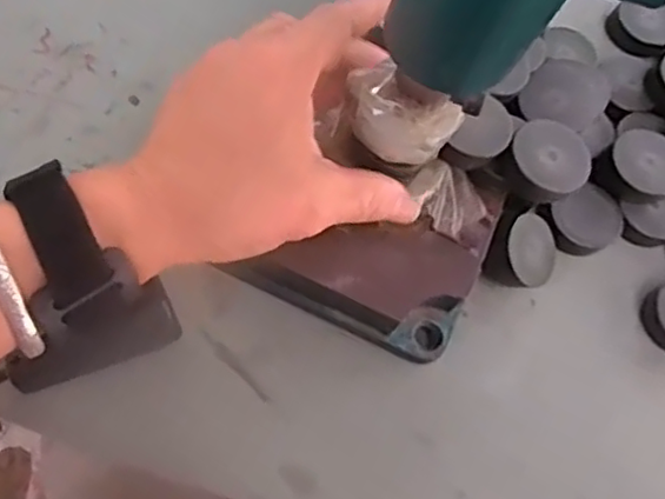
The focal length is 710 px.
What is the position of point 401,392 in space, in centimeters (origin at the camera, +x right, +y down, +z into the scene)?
(2.7, 6.1, 32.9)

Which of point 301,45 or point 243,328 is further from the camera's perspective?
point 243,328

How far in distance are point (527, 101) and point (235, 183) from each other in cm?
15.7

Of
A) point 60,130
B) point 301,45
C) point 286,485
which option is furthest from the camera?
point 60,130

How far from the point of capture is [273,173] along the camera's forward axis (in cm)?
24.9

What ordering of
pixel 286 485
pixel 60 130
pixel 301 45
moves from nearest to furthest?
1. pixel 301 45
2. pixel 286 485
3. pixel 60 130

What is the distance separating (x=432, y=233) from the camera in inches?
12.59

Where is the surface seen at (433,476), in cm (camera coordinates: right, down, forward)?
(3.9, 9.3, 32.0)

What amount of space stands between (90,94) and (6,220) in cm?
13.9

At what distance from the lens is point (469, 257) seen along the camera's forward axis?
1.057 feet

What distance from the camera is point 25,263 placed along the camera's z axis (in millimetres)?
220

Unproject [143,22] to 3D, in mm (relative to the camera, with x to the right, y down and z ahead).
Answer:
(-102, -123, 364)

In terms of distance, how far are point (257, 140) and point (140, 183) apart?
4.3cm

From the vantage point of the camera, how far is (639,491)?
1.068 feet

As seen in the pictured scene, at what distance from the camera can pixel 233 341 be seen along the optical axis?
1.041 ft

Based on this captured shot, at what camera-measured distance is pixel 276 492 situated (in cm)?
30.3

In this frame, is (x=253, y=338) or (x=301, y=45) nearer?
(x=301, y=45)

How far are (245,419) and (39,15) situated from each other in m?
0.234

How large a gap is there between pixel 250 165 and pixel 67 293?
2.98 inches

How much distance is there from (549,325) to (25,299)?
23.4cm

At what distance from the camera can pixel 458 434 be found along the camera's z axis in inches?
12.91

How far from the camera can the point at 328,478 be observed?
307 millimetres

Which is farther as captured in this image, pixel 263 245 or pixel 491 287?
pixel 491 287
